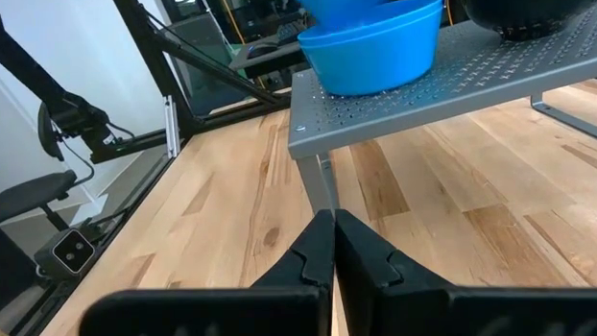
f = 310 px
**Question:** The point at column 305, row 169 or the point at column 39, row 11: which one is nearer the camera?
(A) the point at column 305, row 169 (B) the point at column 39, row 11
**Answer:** A

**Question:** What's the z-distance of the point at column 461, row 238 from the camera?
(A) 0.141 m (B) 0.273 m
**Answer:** B

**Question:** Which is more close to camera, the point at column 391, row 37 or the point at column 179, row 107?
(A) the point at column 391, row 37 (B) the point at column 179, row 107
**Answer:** A

